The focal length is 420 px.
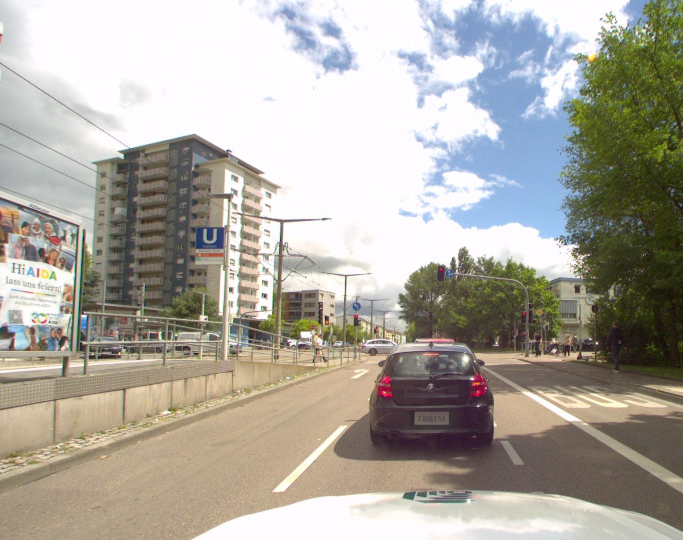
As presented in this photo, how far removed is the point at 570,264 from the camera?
70.7 feet

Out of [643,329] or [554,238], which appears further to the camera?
[643,329]

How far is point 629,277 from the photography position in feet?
46.5

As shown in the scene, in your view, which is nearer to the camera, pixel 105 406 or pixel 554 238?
pixel 105 406

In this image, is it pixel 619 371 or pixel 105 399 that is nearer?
pixel 105 399

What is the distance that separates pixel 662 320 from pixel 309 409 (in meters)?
18.1

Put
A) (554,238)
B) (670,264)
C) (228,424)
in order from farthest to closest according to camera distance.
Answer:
(554,238) > (670,264) > (228,424)

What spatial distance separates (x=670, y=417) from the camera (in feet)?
20.5

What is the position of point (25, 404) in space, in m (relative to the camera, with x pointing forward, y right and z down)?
(5.80, -3.65, 1.62)

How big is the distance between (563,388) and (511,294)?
48.9m

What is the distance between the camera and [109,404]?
23.2 feet

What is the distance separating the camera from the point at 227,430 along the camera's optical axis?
23.1 ft

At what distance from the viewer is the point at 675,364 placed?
51.8ft

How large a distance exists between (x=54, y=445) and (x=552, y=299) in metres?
58.1

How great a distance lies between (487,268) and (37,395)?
2640 inches

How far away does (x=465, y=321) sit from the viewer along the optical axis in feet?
200

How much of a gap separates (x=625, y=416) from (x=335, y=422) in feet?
17.1

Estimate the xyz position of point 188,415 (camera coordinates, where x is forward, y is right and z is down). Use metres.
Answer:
(8.09, -2.66, 2.59)

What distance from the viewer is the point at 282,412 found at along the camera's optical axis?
873 centimetres

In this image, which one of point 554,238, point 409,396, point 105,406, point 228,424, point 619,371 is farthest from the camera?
point 554,238

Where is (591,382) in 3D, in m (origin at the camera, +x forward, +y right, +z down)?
(11.74, 7.84, 3.41)

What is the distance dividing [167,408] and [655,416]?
29.3 feet

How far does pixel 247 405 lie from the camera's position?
9.80 metres
